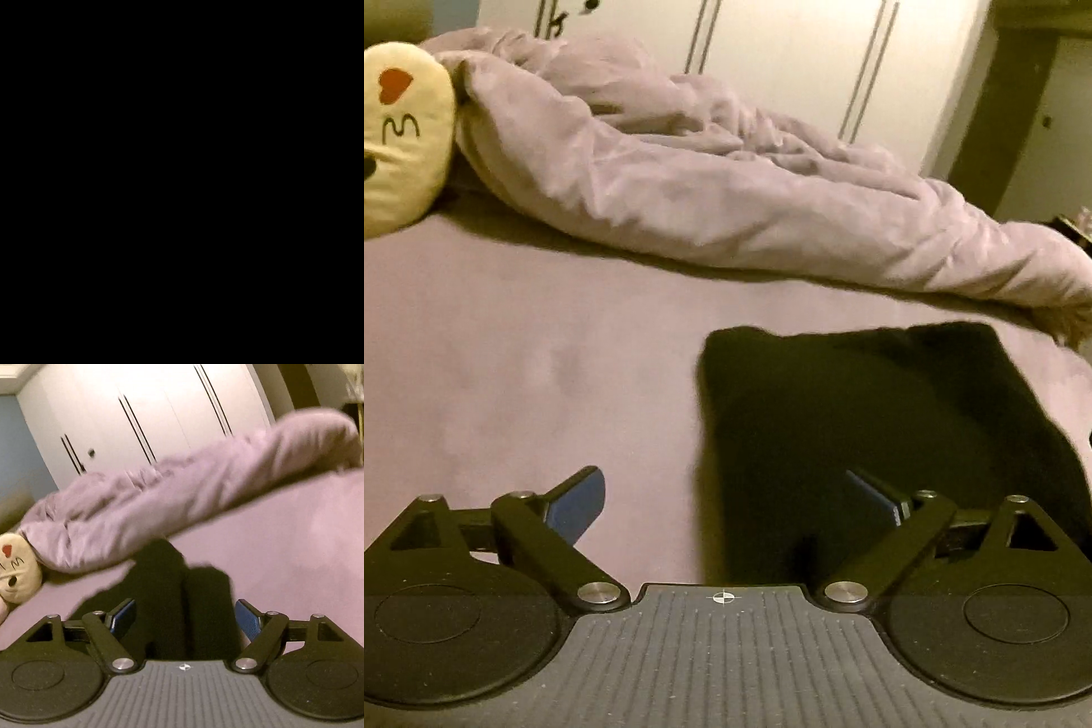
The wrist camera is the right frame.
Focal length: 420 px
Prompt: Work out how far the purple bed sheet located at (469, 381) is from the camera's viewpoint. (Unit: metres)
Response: 0.276

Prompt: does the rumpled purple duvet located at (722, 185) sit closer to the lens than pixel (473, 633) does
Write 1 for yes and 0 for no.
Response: 0

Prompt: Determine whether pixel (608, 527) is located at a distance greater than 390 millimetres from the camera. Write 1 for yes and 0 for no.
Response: 0

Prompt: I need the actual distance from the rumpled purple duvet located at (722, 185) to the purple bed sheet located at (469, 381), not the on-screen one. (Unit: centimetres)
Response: 35.5

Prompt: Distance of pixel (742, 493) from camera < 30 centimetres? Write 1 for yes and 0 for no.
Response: 1

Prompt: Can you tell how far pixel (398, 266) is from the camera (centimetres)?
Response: 36.2

